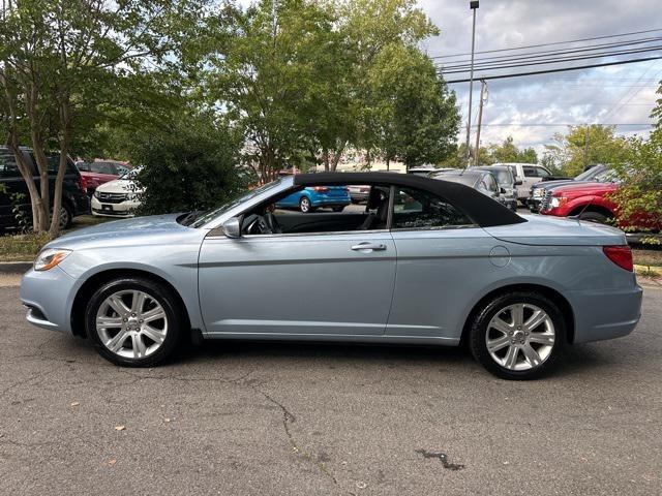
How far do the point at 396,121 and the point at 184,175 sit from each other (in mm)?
20991

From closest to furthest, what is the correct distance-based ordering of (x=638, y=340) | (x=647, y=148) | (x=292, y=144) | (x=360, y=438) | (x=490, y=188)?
(x=360, y=438)
(x=638, y=340)
(x=647, y=148)
(x=490, y=188)
(x=292, y=144)

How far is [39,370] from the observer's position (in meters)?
3.89

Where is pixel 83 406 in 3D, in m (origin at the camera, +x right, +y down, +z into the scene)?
(-1.61, 1.03, 3.33)

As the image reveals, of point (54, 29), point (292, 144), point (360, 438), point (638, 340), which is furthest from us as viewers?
point (292, 144)

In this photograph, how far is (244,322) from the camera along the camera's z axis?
3896 millimetres

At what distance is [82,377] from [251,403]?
1.35m

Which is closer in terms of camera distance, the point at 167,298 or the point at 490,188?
the point at 167,298

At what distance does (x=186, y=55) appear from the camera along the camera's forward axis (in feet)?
26.3

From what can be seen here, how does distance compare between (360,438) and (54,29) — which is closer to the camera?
(360,438)

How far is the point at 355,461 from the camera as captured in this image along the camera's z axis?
2.79 meters

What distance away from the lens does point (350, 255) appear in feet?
12.4

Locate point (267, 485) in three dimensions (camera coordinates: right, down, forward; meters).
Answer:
(-0.32, 1.19, 2.57)

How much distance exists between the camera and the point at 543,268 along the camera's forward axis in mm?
3734

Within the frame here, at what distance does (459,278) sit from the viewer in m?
3.77

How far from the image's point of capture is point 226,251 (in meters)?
3.83

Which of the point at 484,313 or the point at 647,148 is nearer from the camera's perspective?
the point at 484,313

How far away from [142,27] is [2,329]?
4944 mm

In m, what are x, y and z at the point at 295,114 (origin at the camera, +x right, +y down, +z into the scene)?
(-0.94, -3.53, 13.55)

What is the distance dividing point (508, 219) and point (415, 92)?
1006 inches

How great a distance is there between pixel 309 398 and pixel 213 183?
646 centimetres

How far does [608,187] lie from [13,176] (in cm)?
1157

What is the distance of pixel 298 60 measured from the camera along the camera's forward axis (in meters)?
13.7
